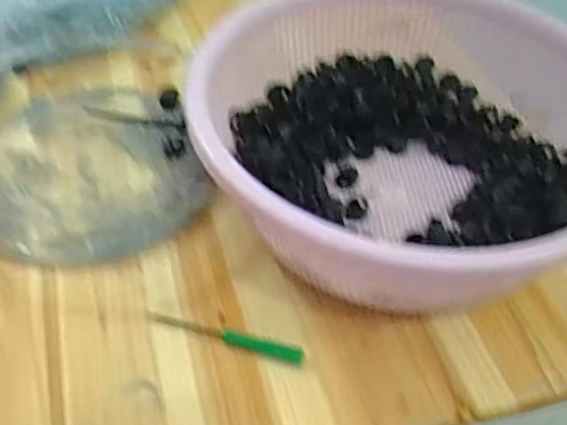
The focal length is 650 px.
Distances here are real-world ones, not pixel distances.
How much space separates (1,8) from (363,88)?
314 millimetres

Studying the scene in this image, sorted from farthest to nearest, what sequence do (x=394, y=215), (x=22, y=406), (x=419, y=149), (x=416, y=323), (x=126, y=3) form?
(x=126, y=3) > (x=419, y=149) > (x=394, y=215) > (x=416, y=323) > (x=22, y=406)

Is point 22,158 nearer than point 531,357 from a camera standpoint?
No

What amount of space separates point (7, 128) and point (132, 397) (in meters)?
0.263

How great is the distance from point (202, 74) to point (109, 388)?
195mm

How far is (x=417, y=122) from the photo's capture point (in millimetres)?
494

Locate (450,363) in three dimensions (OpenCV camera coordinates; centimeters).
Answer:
(9.9, 9.0, 38.3)

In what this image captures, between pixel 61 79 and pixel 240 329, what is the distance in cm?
30.2

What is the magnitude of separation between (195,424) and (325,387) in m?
0.075

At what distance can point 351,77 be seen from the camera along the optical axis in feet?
1.714

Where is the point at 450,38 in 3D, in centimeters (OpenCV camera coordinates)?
(18.0, -18.9, 69.4)

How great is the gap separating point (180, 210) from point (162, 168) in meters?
0.045

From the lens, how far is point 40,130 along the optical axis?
514mm

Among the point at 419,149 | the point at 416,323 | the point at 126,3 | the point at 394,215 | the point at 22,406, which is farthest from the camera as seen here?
the point at 126,3

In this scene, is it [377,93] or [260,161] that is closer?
[260,161]

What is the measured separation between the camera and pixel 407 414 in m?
0.361

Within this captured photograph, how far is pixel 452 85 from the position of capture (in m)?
0.525

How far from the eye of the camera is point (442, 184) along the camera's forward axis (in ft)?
1.569

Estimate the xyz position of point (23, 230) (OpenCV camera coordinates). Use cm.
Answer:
(-17.5, 1.2, 44.0)

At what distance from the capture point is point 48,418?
0.356 meters

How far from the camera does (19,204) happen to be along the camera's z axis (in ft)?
1.500

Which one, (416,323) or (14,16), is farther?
(14,16)

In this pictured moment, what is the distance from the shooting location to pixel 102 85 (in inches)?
21.87
